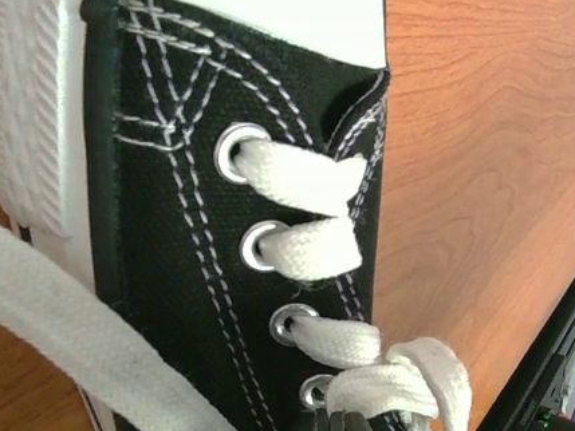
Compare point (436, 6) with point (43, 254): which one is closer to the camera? point (43, 254)
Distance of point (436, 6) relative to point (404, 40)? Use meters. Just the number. 0.029
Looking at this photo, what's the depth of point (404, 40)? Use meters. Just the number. 0.191
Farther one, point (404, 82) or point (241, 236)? point (404, 82)
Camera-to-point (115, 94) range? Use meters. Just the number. 0.076
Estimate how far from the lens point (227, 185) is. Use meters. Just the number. 0.084
